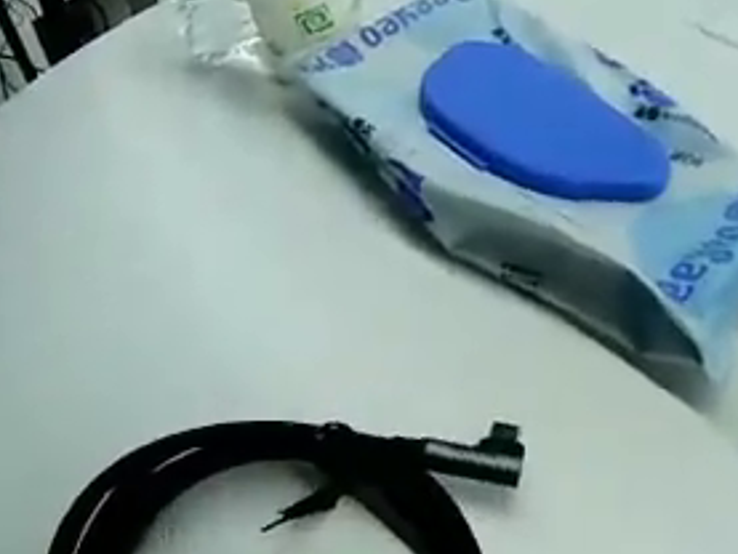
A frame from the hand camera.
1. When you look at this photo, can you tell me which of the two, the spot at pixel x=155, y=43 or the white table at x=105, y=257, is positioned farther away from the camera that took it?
the spot at pixel x=155, y=43
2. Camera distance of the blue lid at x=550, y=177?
7.2 inches
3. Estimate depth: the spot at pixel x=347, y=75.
9.7 inches
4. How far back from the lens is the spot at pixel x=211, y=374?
7.0 inches
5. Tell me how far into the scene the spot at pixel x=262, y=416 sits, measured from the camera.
6.4 inches
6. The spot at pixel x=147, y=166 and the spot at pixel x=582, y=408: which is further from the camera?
the spot at pixel x=147, y=166
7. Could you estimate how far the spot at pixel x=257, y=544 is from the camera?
5.3 inches
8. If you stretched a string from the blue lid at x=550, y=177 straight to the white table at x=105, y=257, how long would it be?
7.3 inches
